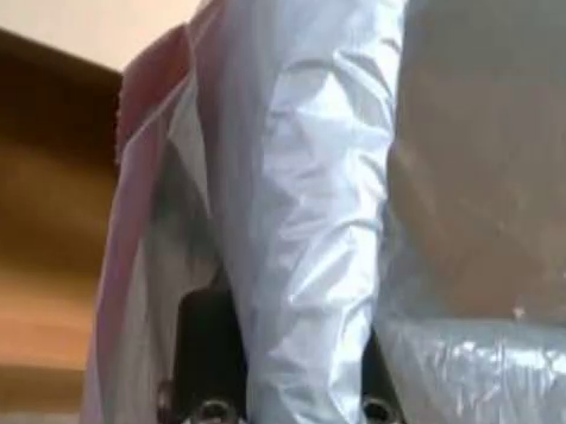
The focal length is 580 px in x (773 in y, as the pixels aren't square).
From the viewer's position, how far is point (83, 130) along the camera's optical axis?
1.956 ft

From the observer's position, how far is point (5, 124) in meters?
0.529

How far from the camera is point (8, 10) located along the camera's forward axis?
0.789 feet

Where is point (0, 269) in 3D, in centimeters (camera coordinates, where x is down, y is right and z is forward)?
(3.3, -22.4, 43.5)

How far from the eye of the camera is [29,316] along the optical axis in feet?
1.405

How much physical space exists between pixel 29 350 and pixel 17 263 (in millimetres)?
65

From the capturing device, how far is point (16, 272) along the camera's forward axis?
0.443m

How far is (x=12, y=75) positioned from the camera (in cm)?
57.5

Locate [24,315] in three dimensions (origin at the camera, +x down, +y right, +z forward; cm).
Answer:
(6.0, -20.1, 42.6)

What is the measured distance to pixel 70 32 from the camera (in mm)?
259

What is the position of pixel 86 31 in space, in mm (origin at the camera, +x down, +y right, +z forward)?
(-62, -90, 261)

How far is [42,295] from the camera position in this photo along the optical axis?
446 millimetres

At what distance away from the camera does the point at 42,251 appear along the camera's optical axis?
0.470 meters
